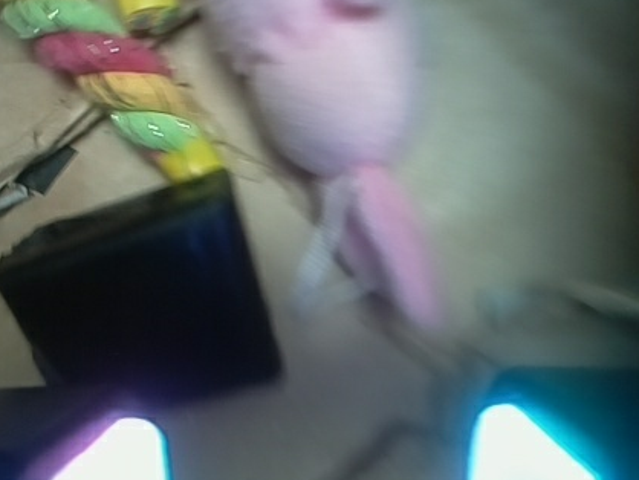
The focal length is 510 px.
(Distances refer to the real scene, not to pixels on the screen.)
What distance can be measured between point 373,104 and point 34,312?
2.91 inches

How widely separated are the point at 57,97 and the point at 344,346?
91 millimetres

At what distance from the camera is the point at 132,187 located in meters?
0.117

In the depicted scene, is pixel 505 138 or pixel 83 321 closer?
pixel 83 321

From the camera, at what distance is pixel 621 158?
126 mm

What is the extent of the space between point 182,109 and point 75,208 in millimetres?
36

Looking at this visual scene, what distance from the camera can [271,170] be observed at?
120mm

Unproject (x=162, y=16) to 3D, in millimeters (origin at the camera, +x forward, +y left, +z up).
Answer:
(106, 34, 48)

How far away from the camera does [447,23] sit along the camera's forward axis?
0.399 feet

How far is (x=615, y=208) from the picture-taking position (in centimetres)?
12.6

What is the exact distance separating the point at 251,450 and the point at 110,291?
2.19 inches

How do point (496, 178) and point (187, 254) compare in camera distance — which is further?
point (496, 178)

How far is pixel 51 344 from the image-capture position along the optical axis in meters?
0.094

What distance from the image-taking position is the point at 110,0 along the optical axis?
0.105m

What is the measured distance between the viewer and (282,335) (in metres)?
0.121

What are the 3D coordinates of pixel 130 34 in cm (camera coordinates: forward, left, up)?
(10.7, 4.1, 4.5)

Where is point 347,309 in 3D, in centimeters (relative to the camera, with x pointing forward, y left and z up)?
(12.2, -0.7, -1.7)

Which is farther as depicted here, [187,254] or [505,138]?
[505,138]

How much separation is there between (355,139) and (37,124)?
0.251 ft

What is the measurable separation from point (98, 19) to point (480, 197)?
0.095m

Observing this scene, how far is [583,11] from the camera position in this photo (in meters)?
0.123
